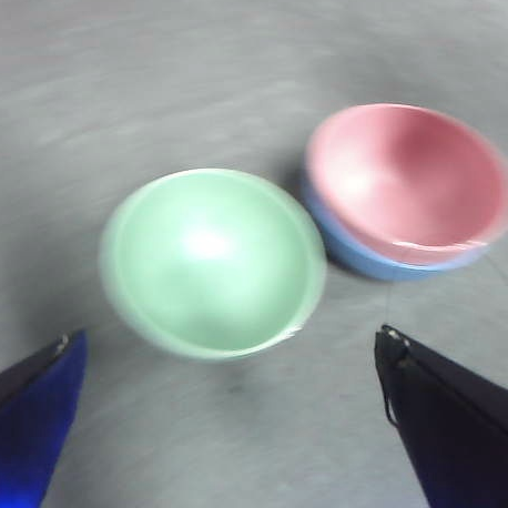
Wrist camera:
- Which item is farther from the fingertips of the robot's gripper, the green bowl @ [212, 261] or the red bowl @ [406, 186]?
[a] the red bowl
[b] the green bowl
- a
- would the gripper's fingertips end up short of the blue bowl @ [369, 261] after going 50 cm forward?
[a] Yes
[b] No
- b
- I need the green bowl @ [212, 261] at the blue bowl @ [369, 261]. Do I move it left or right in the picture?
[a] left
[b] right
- b
